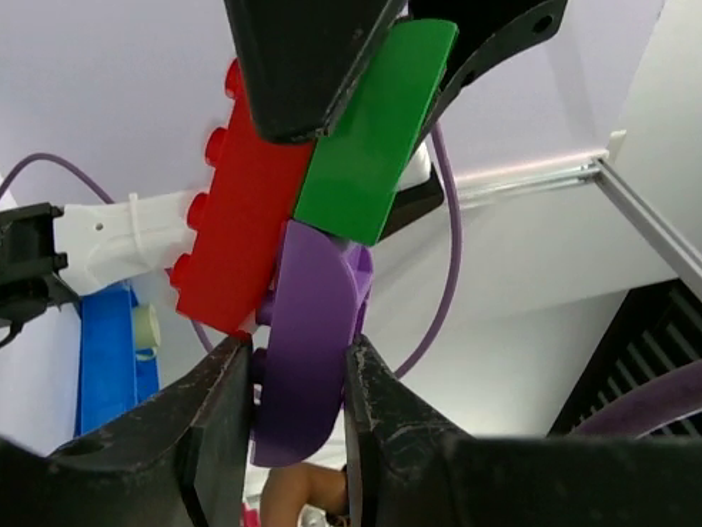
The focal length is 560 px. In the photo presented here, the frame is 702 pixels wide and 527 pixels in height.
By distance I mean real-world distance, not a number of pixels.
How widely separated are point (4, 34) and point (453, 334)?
3.815 ft

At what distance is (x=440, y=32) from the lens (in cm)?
11.2

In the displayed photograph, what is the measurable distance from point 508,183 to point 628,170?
302mm

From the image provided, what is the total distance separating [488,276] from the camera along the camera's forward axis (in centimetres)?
119.5

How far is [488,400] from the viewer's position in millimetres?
1801

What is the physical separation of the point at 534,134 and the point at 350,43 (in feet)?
2.814

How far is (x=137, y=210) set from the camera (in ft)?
1.498

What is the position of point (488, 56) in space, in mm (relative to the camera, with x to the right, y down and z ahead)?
(45, -67, 186)

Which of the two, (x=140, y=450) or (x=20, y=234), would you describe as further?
(x=20, y=234)

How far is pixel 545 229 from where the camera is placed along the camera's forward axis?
1133 millimetres

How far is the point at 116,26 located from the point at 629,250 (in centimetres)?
112.3

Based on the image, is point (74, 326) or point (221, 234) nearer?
point (221, 234)

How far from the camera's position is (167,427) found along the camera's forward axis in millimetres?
80

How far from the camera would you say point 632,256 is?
1.298m

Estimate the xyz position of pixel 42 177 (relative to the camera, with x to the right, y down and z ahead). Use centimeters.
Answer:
(-41.2, -11.4, 72.4)

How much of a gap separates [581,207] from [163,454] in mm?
1154

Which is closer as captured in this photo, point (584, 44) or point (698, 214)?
point (584, 44)

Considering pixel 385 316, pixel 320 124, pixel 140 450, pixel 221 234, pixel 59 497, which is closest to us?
pixel 59 497

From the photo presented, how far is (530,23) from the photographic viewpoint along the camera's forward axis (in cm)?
18.7

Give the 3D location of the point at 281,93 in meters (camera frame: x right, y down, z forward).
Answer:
(-0.013, -0.031, 0.102)

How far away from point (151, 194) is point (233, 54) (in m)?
0.236

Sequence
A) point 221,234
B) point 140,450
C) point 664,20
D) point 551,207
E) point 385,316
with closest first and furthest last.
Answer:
1. point 140,450
2. point 221,234
3. point 664,20
4. point 551,207
5. point 385,316

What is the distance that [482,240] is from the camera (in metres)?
1.100
